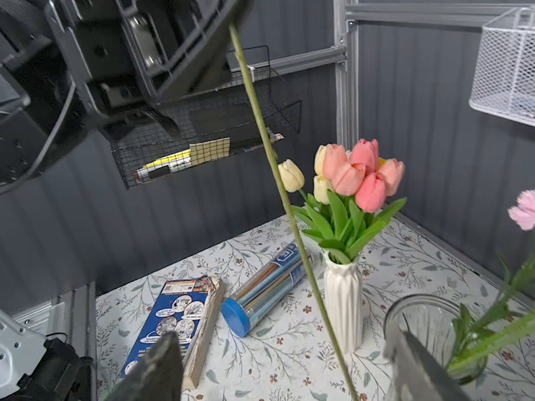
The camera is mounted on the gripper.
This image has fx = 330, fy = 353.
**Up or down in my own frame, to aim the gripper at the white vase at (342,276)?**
For pointing at the white vase at (342,276), the required vertical shift in the gripper frame is down.

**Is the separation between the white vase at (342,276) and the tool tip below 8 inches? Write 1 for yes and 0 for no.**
0

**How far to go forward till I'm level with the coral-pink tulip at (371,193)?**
That'd be 263 millimeters.

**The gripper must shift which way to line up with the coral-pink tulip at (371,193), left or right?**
Should be right.

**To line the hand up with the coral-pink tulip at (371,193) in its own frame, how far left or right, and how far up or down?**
Go 90 millimeters to the right and 109 millimeters down.

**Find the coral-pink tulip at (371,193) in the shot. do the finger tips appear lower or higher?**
The finger tips are lower in the shot.

